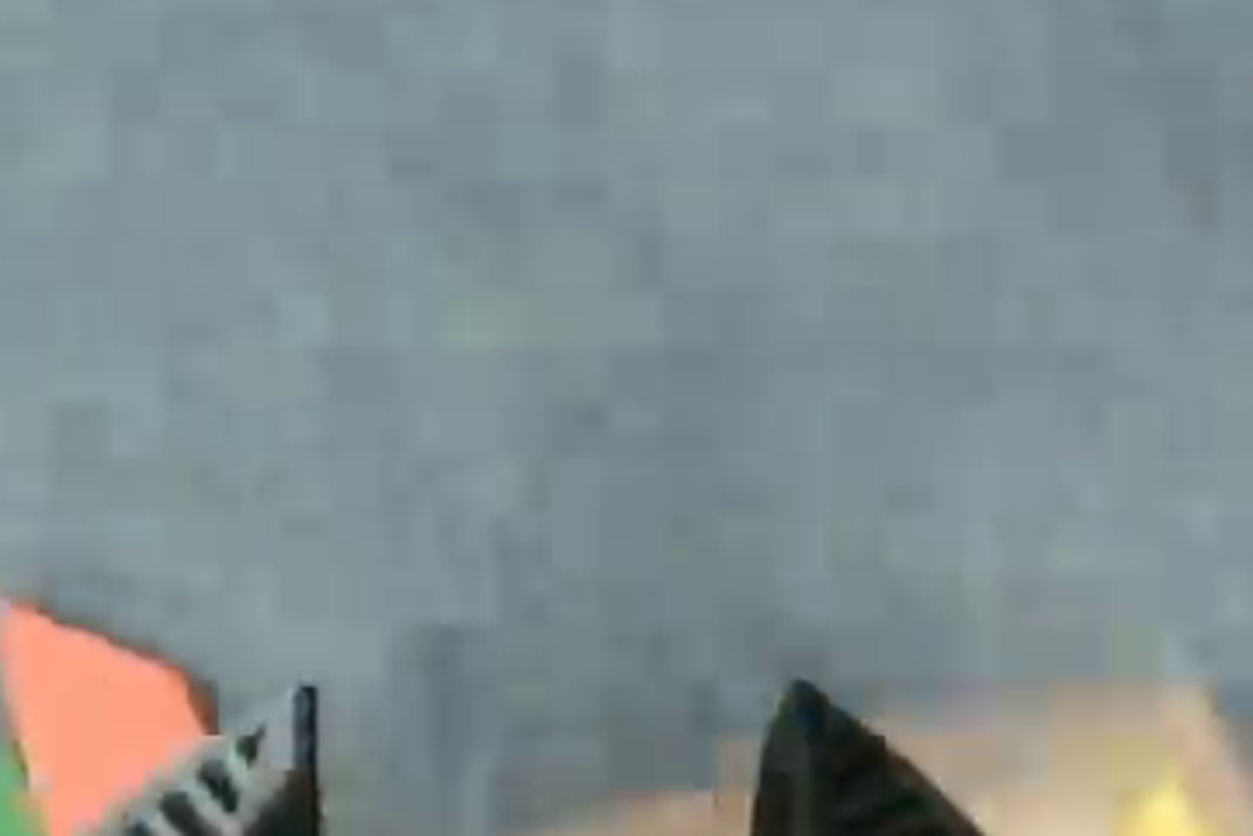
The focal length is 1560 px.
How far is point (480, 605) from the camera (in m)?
0.240
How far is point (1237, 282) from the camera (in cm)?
25.9
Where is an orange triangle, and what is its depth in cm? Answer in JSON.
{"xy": [91, 705], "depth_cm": 22.4}
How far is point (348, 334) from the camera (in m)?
0.260
